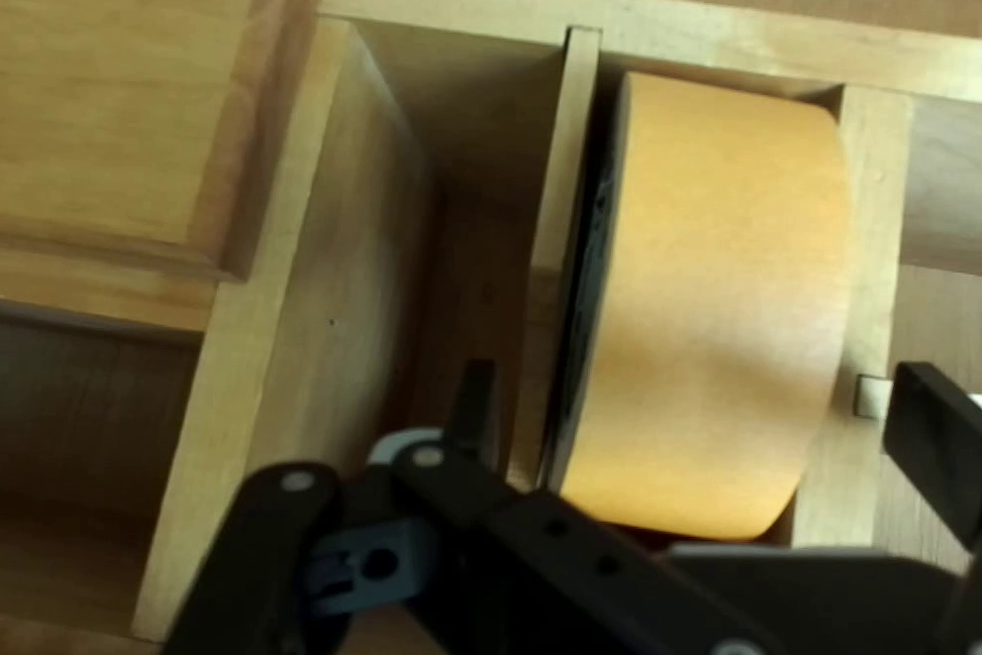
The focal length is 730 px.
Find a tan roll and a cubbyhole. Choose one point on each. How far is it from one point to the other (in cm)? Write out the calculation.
Tan roll: at (715, 313), depth ≈ 15.3 cm
Cubbyhole: at (873, 175), depth ≈ 18.2 cm
Gap across the image ≈ 5.7 cm
Depth gap = 18.2 − 15.3 = 2.9 cm
Straight-line distance = √(gap across the image² + depth gap²) = √(5.7² + 2.9²) = 6.4 cm
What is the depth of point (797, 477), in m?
0.158
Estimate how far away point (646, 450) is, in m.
0.158
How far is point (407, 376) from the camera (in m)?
0.293
